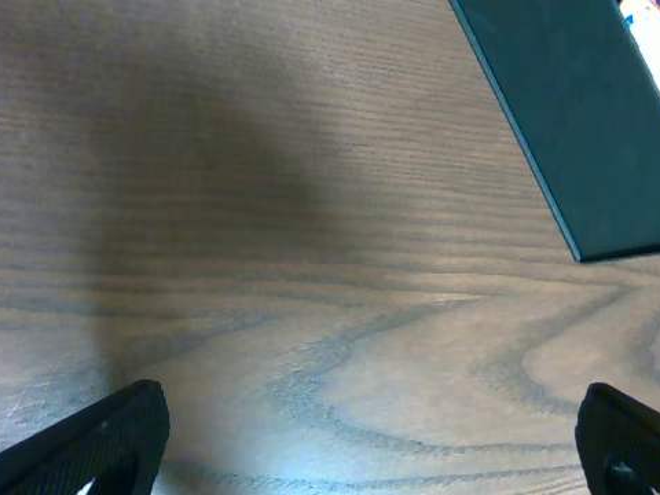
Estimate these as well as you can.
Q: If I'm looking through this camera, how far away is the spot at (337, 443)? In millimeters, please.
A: ~200 millimeters.
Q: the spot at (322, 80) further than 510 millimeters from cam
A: No.
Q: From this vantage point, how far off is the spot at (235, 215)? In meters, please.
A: ~0.203 meters.
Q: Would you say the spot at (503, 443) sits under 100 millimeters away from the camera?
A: No.
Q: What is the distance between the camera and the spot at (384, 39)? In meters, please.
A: ~0.236 meters.
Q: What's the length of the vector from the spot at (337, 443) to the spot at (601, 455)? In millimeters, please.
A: ~136 millimeters.
